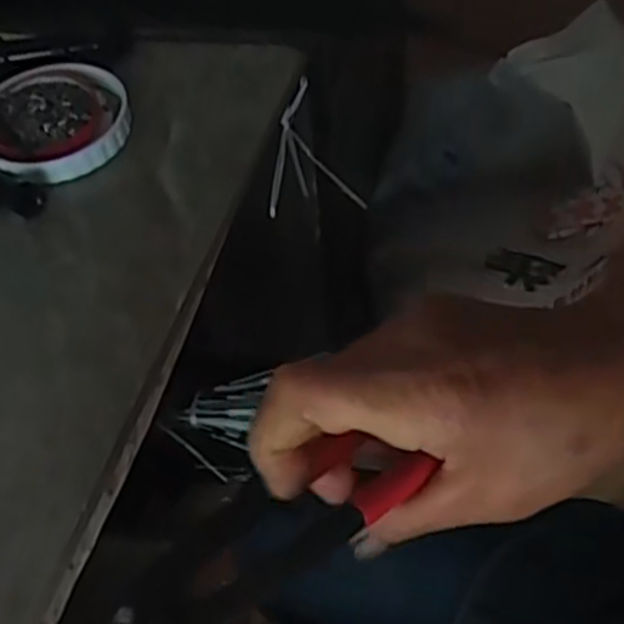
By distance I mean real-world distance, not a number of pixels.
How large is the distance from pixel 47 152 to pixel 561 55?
531 mm

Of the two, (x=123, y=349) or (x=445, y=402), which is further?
(x=123, y=349)

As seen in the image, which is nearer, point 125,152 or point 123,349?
point 123,349

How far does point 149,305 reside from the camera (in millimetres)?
407

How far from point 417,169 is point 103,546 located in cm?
64.6

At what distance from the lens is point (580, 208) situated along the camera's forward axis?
85.2 centimetres

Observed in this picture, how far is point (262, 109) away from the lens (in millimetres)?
511

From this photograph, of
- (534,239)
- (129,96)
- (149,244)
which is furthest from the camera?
(534,239)

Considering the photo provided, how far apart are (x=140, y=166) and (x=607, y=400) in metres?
0.31

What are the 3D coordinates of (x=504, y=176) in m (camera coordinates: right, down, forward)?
(0.234, -0.164, 0.978)

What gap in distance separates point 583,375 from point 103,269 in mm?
264

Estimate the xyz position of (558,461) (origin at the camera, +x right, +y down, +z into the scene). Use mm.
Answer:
(76, 46, 246)

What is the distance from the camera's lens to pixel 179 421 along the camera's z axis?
4.015 ft

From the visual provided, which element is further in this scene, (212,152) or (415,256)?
(415,256)

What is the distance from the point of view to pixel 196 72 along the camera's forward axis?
0.51 m

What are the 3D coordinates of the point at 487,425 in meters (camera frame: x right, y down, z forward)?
(0.052, 0.034, 0.240)

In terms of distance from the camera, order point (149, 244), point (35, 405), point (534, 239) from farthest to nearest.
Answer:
point (534, 239)
point (149, 244)
point (35, 405)

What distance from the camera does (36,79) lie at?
0.51 m

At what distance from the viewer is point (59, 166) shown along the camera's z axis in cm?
46.0

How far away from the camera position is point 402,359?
248 mm

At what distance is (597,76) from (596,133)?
0.181ft

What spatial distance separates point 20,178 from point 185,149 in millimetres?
93

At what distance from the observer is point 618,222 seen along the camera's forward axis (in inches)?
34.31
